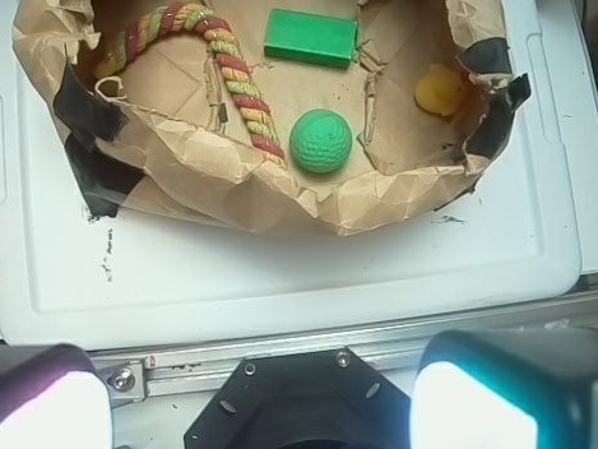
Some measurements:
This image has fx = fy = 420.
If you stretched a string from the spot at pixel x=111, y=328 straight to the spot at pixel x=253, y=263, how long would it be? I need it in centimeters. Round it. 11 cm.
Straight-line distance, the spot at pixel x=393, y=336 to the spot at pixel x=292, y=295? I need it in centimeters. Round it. 7 cm.
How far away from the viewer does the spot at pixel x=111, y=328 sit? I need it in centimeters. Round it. 27 cm.
